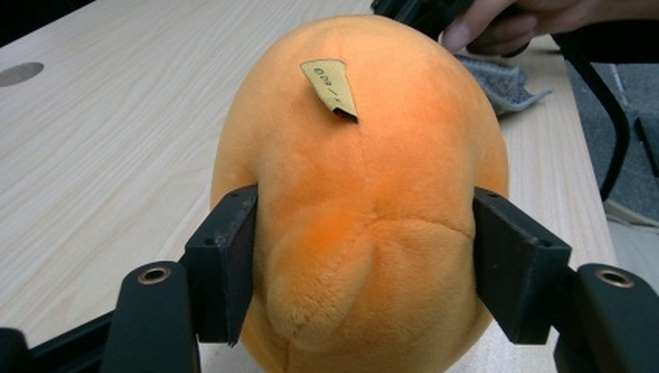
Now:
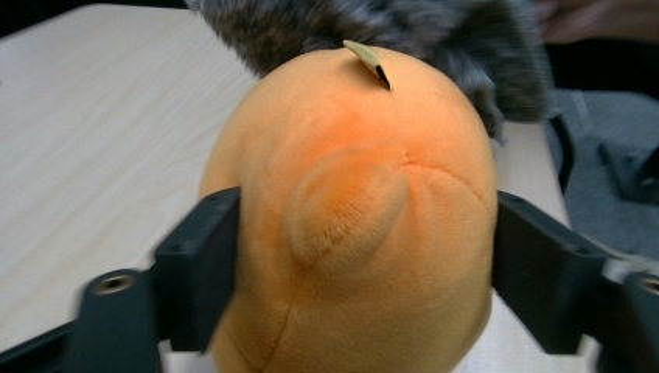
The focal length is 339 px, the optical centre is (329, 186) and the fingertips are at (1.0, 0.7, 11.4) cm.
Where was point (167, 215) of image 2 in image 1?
[206, 185]
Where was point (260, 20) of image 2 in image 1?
out of view
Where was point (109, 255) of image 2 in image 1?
[158, 221]
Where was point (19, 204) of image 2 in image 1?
[73, 176]
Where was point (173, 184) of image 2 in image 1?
[211, 156]
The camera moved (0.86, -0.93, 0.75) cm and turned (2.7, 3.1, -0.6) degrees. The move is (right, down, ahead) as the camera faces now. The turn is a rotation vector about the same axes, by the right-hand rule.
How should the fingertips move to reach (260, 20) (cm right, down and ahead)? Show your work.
Same point in image 1: out of view, so can't triangulate
Depth by eye ~ 12.7 cm
Right of the camera = (x - centre x) * depth / focal length = (260 - 329) * 12.7 / 339 = -2.6 cm
Down from the camera = (y - centre y) * depth / focal length = (20 - 186) * 12.7 / 339 = -6.2 cm
Offset = (right, down, depth) - fingertips = (-2.6, -6.2, 12.7) - (1.0, 0.7, 11.4) = (-3.6, -6.9, 1.3) cm
Is that point where the fingertips would close? no
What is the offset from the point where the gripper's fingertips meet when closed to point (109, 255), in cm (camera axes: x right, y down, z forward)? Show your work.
Same point in image 1: (158, 221)
Lens distortion: small
With the camera's turn undone = (158, 221) rotated by (-2.7, -3.1, 0.6) degrees = (133, 237)
Parallax in x = 133 - 109 = 24 px
Pixels from centre = 133 - 329 = -196 px
Depth = (focal length * move right - pixels from centre * move ahead) / parallax = (339 * 0.86 - (-196) * 0.75) / 24 = (291.54 - (-147)) / 24 = 438.54 / 24 = 18.3 cm
Right of the camera = (x - centre x) * depth / focal length = (109 - 329) * 18.3 / 339 = -11.9 cm
Down from the camera = (y - centre y) * depth / focal length = (255 - 186) * 18.3 / 339 = 3.7 cm
Offset = (right, down, depth) - fingertips = (-11.9, 3.7, 18.3) - (1.0, 0.7, 11.4) = (-12.9, 3.0, 6.9) cm
Is that point where the fingertips would close? no
